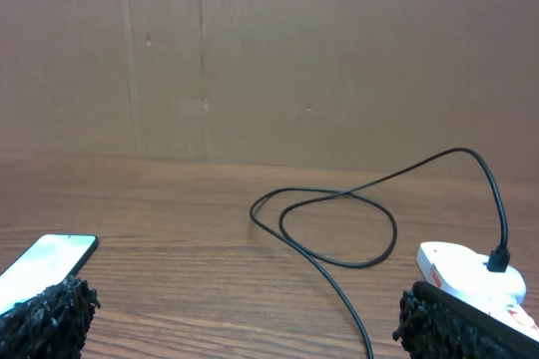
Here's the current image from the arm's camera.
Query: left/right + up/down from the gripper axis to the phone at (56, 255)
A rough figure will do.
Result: left by 229 millimeters and down by 167 millimeters
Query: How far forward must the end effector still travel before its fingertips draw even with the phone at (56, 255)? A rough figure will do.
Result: 230 millimeters
